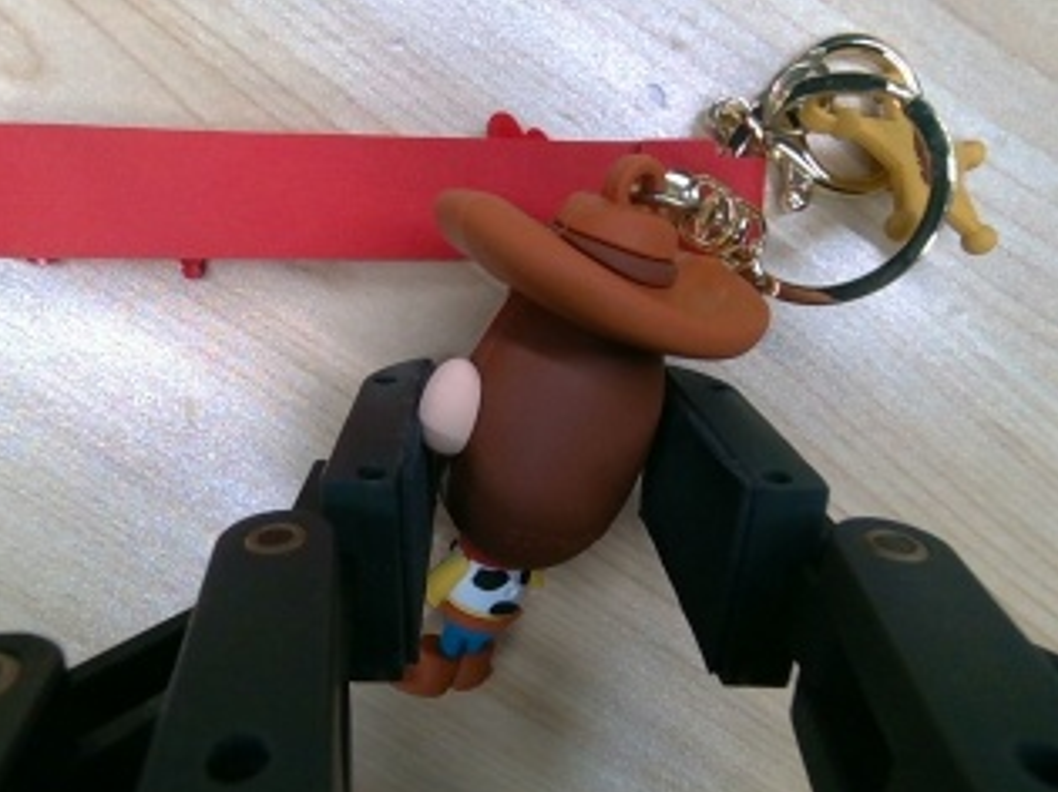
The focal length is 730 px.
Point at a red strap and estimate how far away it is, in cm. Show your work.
Position in the image: (65, 189)
Endpoints: (354, 135), (354, 256)
Apparent size = 256 - 135 = 121 px
Real size ~ 1.6 cm
Distance = focal length * real size / apparent size = 730 * 1.6 / 121 = 9.7 cm
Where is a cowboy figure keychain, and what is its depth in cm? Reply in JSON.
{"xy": [629, 256], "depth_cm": 6.9}
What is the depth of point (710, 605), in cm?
7.7
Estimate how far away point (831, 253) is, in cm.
11.1
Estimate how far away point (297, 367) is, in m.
0.107
